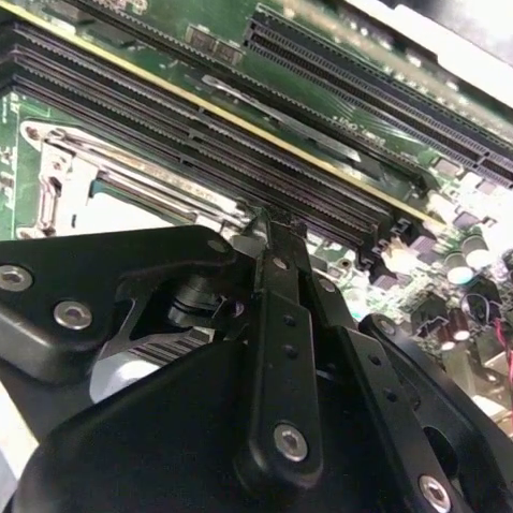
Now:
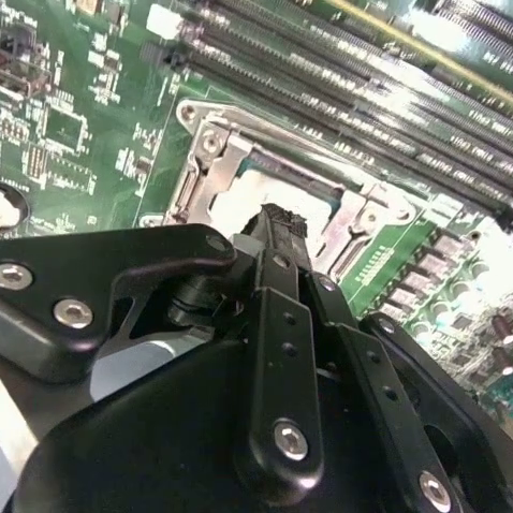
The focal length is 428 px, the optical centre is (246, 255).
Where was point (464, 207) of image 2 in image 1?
[325, 237]
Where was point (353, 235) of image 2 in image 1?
hidden
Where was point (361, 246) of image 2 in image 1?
hidden
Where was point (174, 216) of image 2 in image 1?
[42, 230]
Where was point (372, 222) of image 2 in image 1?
hidden
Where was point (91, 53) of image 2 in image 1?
out of view
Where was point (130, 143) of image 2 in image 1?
out of view
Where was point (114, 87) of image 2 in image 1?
out of view
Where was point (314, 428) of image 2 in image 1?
on the gripper
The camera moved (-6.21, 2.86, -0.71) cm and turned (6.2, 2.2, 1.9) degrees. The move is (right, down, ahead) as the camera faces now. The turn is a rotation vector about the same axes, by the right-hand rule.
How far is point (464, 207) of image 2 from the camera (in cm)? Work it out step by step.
Match in image 1: (325, 237)
Lens distortion: small
Without the rotation = (325, 237) rotated by (-6.2, -2.2, -1.9) degrees = (308, 281)
Disparity in x = 308 − 464 = -156 px
Pixels from centre = 308 − 246 = 62 px
Depth = (focal length × move right − pixels from centre × move ahead) / disparity = (428 × (-6.21) − 62 × (-0.71)) / (-156) = (-2657.88 − (-44.02)) / (-156) = -2613.86 / (-156) = 16.8 cm
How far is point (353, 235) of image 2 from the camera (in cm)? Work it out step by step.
Match in image 1: hidden, so can't triangulate
Depth ≈ 17.7 cm
